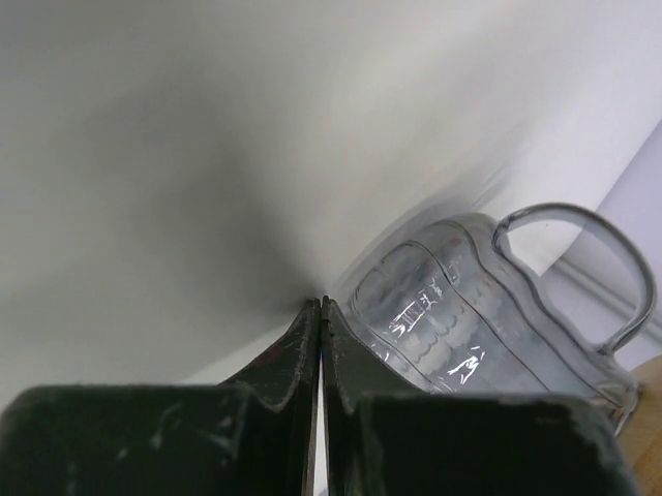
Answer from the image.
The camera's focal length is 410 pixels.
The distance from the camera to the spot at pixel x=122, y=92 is 0.061m.
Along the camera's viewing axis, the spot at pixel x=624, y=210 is 0.580m out.
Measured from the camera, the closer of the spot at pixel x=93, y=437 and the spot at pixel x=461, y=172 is the spot at pixel x=93, y=437.
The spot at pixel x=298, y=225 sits 0.117m from the camera.
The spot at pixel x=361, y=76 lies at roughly 0.098m from the camera.
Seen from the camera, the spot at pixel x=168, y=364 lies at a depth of 0.113m.
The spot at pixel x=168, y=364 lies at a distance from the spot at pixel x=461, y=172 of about 0.139m.
